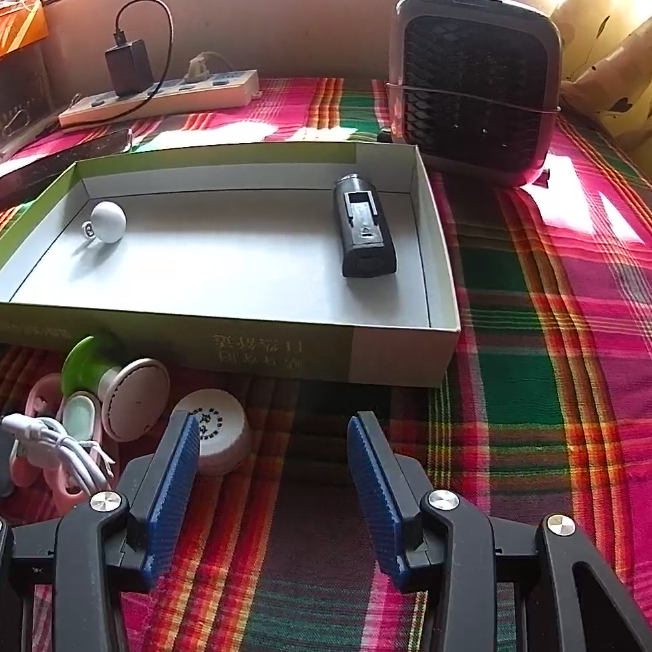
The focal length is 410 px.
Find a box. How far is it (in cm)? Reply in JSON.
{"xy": [222, 272], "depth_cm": 21.2}
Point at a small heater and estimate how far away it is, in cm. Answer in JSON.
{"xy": [474, 71], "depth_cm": 19.6}
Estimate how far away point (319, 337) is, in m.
0.140
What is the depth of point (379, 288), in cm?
19.2
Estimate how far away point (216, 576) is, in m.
0.115
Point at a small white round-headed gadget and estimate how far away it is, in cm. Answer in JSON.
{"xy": [226, 441], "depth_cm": 12.9}
